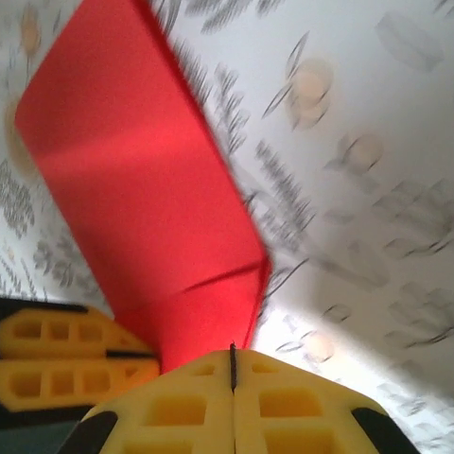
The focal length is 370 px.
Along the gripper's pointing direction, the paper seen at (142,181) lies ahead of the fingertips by 5.8 cm.
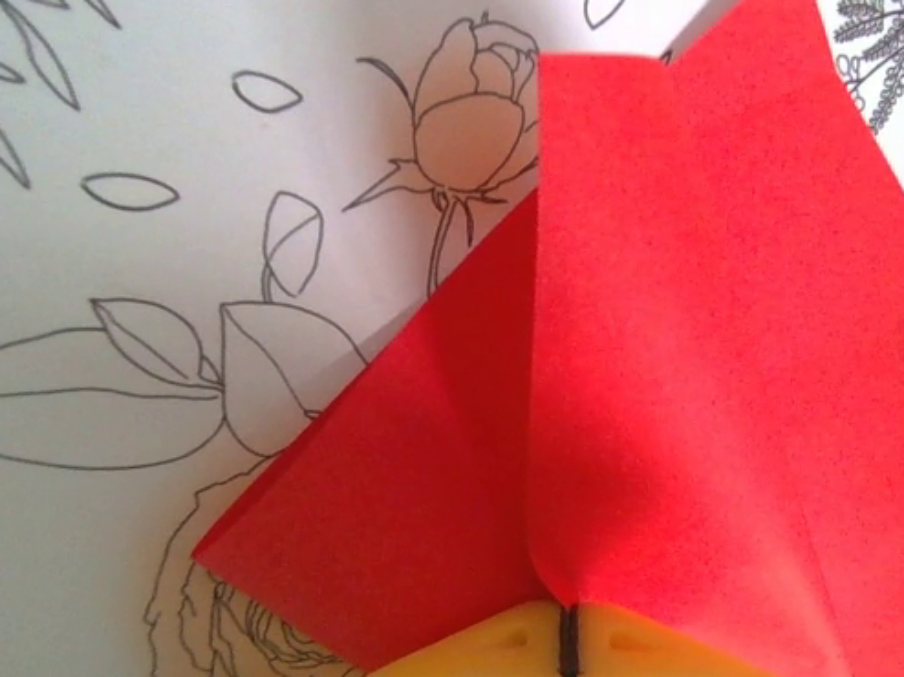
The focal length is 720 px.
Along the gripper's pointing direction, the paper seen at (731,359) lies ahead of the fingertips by 1.8 cm.
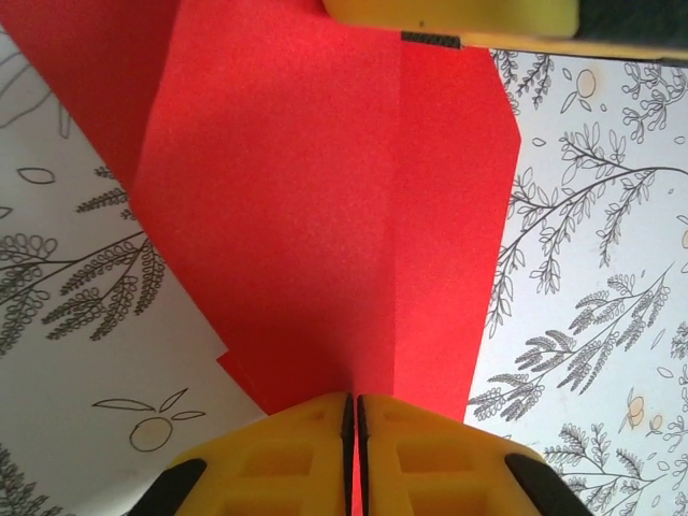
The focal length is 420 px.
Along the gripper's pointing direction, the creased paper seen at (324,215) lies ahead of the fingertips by 2.1 cm.
